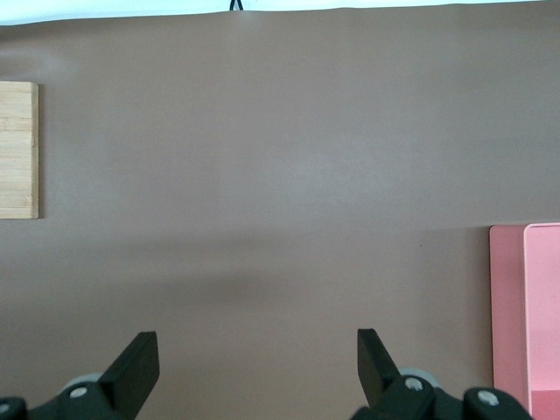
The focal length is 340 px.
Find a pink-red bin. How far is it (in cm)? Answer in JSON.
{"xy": [525, 307], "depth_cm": 49.9}
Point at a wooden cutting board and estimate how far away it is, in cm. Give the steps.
Position in the image: (17, 149)
Opposite edges: (19, 81), (19, 218)
Size in the image = 218 - 81 = 137 px
Real size: about 23.8 cm
Distance from the camera = focal length * real size / size in the image = 340 * 23.8 / 137 = 59.1 cm
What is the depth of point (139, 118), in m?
0.599
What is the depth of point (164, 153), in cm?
60.0
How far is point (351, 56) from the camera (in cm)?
59.4
